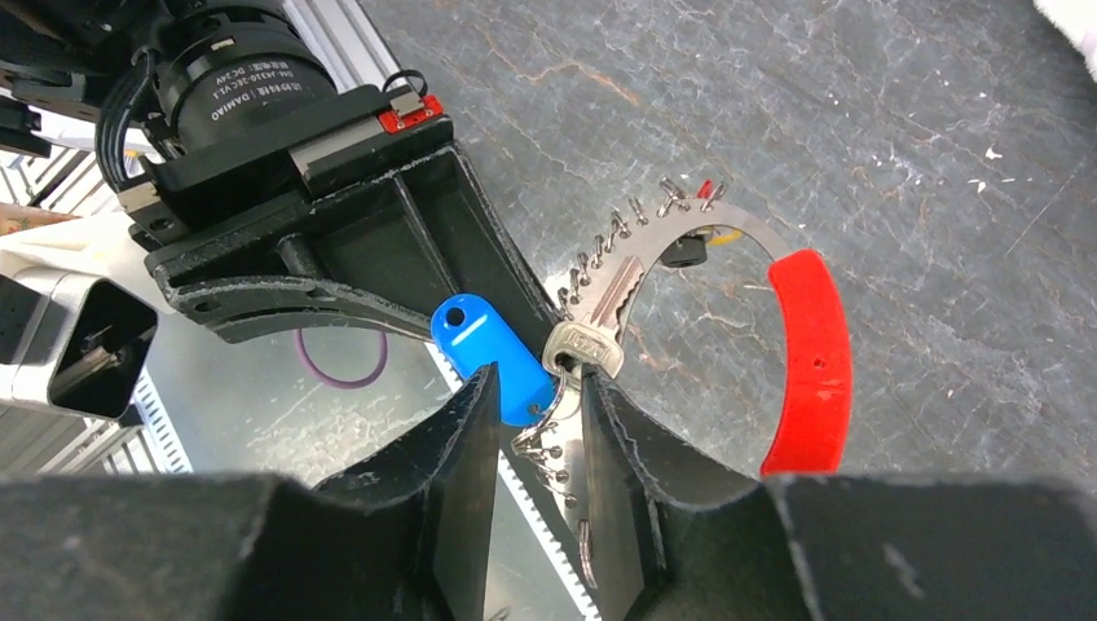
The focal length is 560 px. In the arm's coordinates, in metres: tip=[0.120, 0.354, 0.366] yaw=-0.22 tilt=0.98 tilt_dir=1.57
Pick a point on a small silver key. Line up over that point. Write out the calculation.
Small silver key: pixel (589, 343)
Where the gripper would land: (669, 354)
Gap right in the picture ≈ 0.004 m
Gap up in the picture ≈ 0.009 m
Picture right, in the arm's axes = (cos(yaw), sin(yaw)) = (cos(-0.22), sin(-0.22)) = (0.976, -0.218)
Picture up, in the arm's axes = (-sin(yaw), cos(yaw)) = (0.218, 0.976)
Move = gap right × picture right + gap up × picture up = 0.004 × (0.976, -0.218) + 0.009 × (0.218, 0.976) = (0.006, 0.008) m
New position = tip + move = (0.120, 0.354) + (0.006, 0.008) = (0.126, 0.362) m
Distance to move = √(0.006² + 0.008²) = 0.010 m
Lined up before moving (within 0.02 m)? 0.010 < 0.02, so yes
